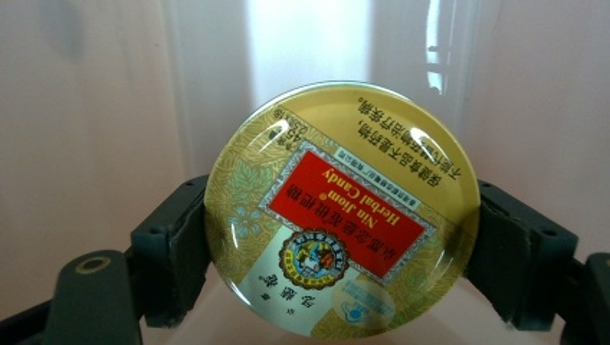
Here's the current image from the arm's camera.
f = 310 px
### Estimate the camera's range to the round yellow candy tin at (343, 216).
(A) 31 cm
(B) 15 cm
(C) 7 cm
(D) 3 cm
C

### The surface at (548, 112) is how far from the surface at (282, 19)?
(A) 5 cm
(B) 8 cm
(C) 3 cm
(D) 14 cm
D

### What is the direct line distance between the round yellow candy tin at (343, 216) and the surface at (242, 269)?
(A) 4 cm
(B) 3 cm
B

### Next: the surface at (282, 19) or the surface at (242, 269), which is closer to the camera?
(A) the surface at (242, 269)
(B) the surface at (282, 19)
A

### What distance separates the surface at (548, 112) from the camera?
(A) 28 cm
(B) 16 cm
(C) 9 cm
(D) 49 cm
B

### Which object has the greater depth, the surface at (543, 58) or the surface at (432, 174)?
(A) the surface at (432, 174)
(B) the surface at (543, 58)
B

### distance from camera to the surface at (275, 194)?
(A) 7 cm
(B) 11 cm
A

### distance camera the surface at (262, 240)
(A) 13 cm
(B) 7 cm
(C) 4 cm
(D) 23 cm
B

